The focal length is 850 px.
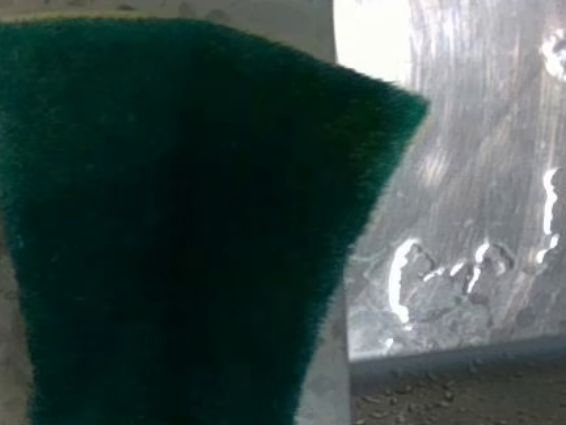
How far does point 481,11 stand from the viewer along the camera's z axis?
338 mm

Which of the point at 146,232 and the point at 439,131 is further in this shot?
the point at 439,131

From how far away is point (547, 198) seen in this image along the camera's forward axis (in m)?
0.36

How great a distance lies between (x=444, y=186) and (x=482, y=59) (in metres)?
0.05

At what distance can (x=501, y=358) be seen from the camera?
0.38 metres

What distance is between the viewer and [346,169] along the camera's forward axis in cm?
11.0

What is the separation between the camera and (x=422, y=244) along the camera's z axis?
1.185ft

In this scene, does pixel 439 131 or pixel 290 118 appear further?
pixel 439 131

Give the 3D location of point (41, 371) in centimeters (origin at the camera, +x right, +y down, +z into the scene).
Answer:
(-3.5, 2.3, 11.9)

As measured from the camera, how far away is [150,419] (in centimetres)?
12.6

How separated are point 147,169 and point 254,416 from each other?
0.122 ft

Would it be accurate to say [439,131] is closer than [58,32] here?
No

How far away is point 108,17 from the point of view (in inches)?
4.44

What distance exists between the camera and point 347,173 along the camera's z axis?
10.9 cm

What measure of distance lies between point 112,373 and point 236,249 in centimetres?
2.7

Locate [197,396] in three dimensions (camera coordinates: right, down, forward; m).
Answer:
(-0.013, 0.027, 0.124)

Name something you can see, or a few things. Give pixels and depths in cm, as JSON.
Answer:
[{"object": "sponge", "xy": [177, 327], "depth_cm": 12.3}]
